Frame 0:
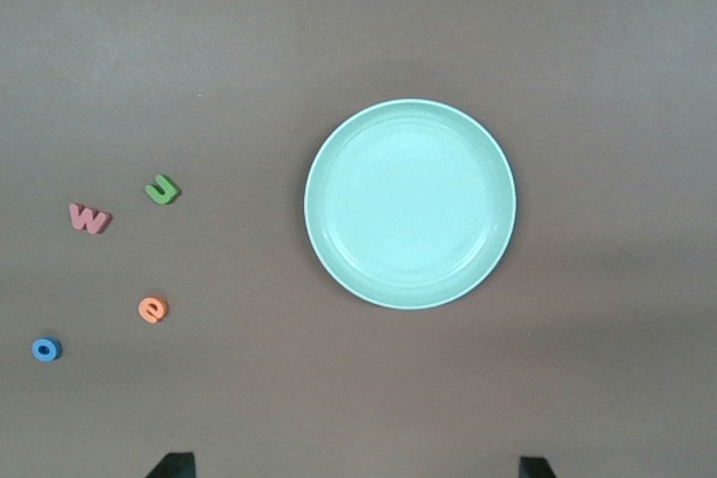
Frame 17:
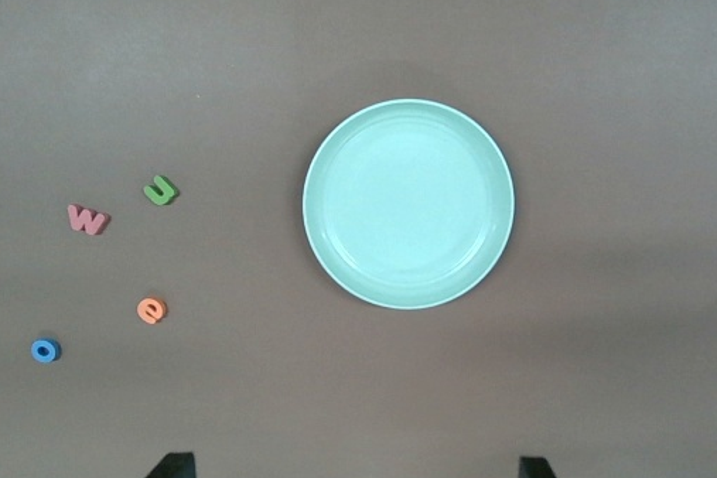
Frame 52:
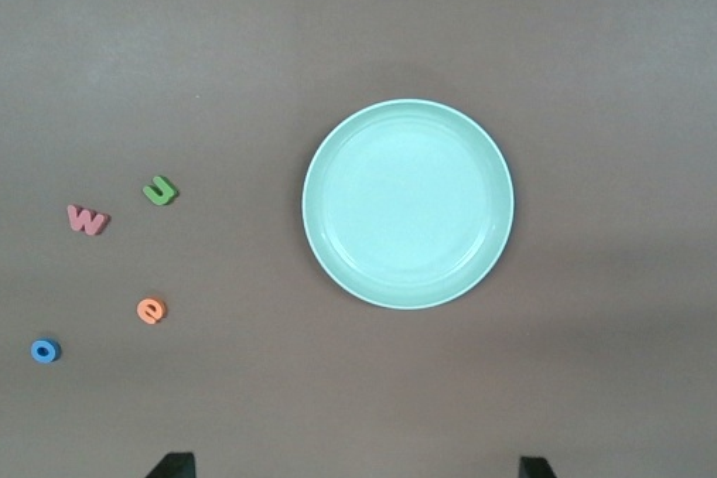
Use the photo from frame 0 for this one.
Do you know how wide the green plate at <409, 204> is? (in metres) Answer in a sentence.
Width-wise, the green plate at <409, 204> comes in at 0.199 metres.
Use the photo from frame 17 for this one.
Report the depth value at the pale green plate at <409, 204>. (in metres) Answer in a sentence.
The range from the camera to the pale green plate at <409, 204> is 0.534 metres.
